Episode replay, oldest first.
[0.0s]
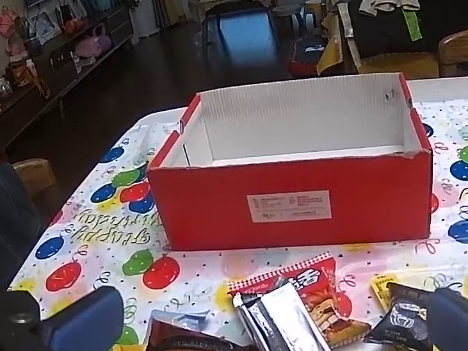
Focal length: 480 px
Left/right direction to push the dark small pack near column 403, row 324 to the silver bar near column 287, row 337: left.
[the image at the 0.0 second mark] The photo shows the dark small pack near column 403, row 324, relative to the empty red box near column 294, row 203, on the right.
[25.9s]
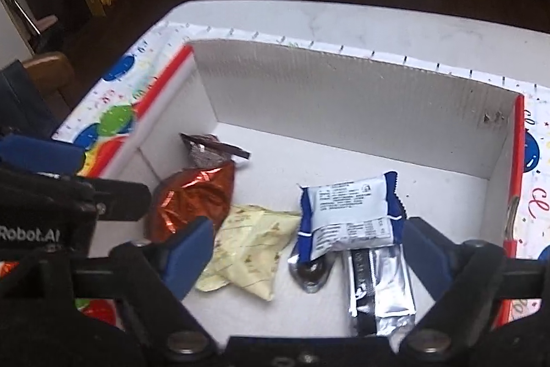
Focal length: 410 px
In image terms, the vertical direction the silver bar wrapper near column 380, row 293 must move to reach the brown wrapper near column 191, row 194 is up.
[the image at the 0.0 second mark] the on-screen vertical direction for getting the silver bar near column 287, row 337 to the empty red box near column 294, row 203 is up
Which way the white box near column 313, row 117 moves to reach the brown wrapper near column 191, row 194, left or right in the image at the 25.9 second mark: left.
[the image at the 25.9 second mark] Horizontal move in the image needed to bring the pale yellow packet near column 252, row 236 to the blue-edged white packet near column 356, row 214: right.
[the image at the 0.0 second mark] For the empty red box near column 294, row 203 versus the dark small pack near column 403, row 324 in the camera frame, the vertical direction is up.
